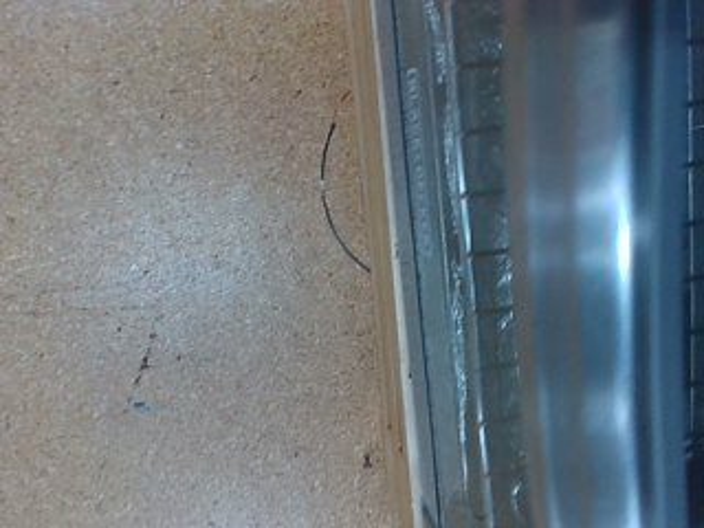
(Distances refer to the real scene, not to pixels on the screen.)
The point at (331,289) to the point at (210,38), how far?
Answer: 13.0cm
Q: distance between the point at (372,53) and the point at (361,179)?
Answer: 7.9cm
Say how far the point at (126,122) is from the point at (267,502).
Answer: 20.2cm
